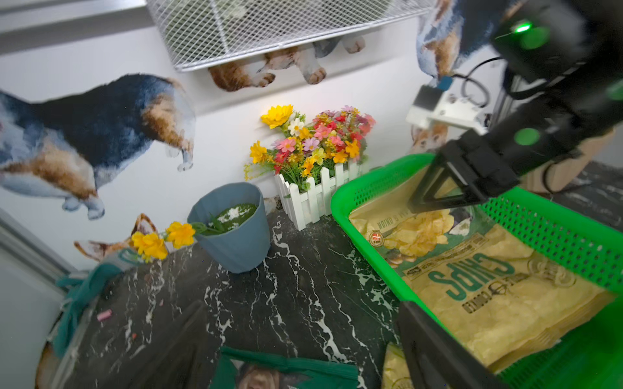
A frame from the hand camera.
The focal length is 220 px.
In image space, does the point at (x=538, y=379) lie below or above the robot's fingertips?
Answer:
Below
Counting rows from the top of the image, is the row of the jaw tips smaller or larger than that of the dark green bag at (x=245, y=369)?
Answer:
Smaller
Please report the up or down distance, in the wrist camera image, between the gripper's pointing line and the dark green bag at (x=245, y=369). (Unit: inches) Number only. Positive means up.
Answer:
-9.6
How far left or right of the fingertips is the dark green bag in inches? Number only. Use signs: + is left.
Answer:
+3.1
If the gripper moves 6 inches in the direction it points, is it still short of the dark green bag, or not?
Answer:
Nope
